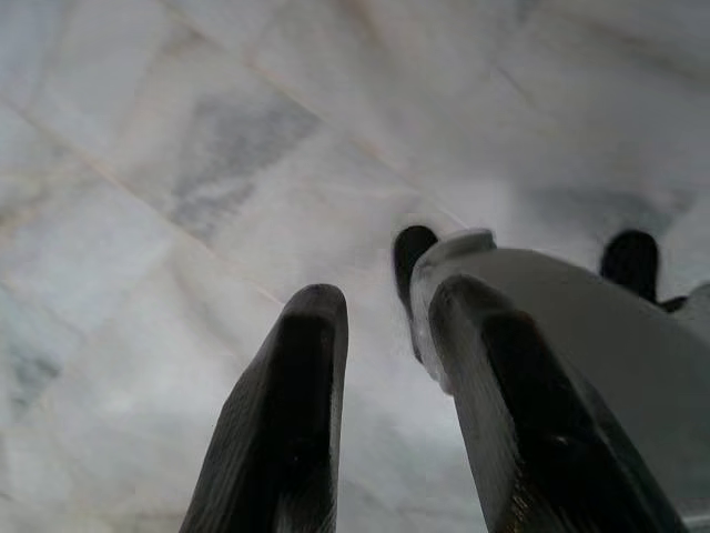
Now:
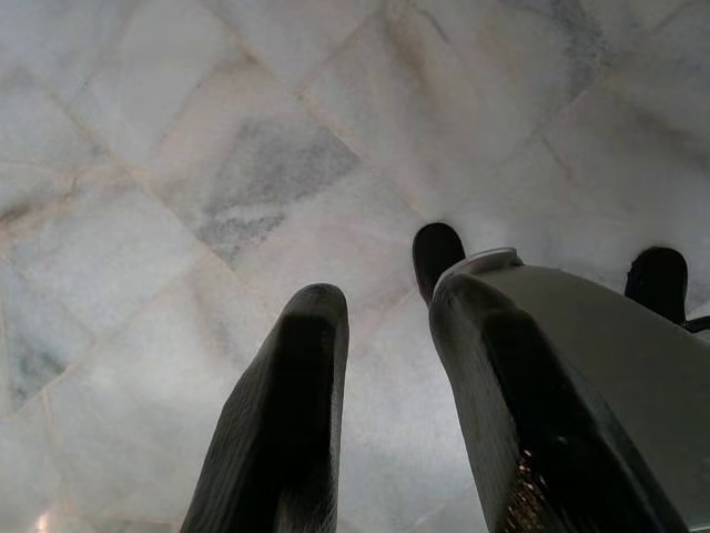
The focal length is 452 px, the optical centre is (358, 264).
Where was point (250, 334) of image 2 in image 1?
[236, 311]
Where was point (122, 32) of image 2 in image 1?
[66, 27]
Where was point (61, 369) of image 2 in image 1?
[56, 372]
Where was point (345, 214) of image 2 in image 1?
[312, 176]
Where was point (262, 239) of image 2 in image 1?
[234, 213]
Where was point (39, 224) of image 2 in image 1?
[13, 233]
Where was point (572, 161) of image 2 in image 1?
[532, 87]
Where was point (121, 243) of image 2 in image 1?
[96, 239]
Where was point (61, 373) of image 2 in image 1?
[57, 377]
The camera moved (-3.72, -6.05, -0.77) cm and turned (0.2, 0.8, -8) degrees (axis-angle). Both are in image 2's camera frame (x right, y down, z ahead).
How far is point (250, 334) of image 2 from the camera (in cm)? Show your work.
In image 1: (236, 311)
Lens distortion: small
Corrected for the turn = (236, 311) rotated by (-0.2, -0.8, 8) degrees = (224, 295)
Shift in y = 295 - 334 = -39 px
Pixels from centre = 295 - 264 = 31 px
Depth = (focal length * move down - pixels from centre * move ahead) / shift = (452 * (-6.05) - 31 * (-0.77)) / (-39) = (-2734.6 - (-23.87)) / (-39) = -2710.73 / (-39) = 69.5 cm
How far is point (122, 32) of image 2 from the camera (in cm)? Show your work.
In image 1: (66, 27)
Lens distortion: small
Corrected for the turn = (66, 27) rotated by (-0.2, -0.8, 8) degrees = (94, -12)
Shift in y = -12 - 32 = -44 px
Pixels from centre = -12 - 264 = -276 px
Depth = (focal length * move down - pixels from centre * move ahead) / shift = (452 * (-6.05) - (-276) * (-0.77)) / (-44) = (-2734.6 - 212.52) / (-44) = -2947.12 / (-44) = 67.0 cm
